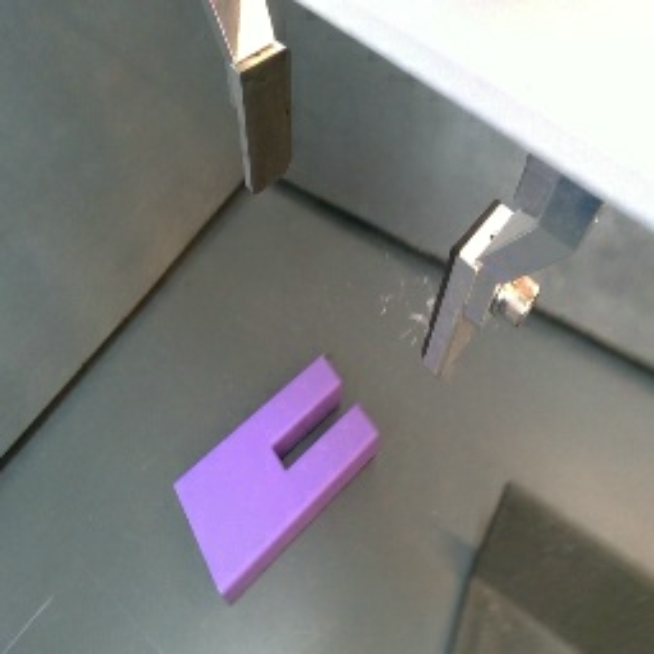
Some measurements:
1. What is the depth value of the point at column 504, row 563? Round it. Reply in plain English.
The depth is 19 cm.
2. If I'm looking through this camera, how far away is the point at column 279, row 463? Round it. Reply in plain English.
About 21 cm.
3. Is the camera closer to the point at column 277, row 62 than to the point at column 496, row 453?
Yes.
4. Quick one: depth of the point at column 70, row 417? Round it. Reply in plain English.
Estimated at 25 cm.
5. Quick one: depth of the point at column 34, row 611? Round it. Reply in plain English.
20 cm or so.
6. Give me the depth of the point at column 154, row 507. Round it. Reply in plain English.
22 cm or so.
